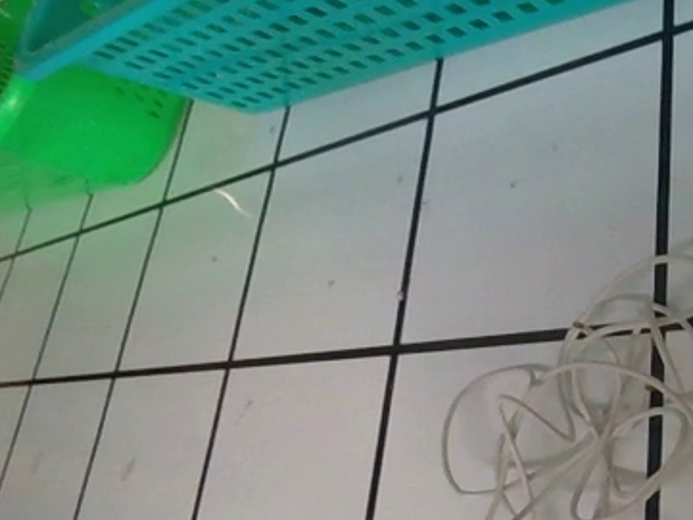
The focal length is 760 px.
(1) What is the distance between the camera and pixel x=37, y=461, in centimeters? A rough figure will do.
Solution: 44 cm
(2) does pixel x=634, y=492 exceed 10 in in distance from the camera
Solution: no
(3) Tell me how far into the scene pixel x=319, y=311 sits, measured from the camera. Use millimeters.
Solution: 311 mm
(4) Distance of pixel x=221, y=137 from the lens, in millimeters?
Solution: 427 mm
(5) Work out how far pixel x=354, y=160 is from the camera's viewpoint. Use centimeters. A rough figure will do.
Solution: 33 cm
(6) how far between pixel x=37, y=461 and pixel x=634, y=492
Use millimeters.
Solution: 355 mm
